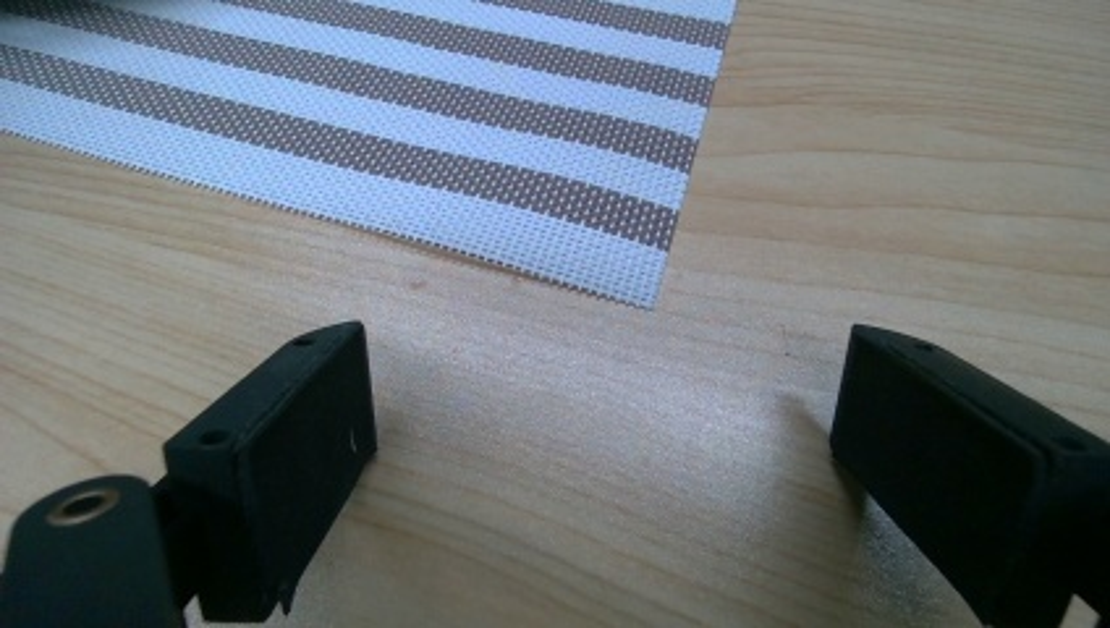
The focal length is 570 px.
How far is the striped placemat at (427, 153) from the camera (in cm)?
13.4
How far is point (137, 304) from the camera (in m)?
0.113
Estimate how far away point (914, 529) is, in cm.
7.2
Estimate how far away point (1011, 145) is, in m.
0.136
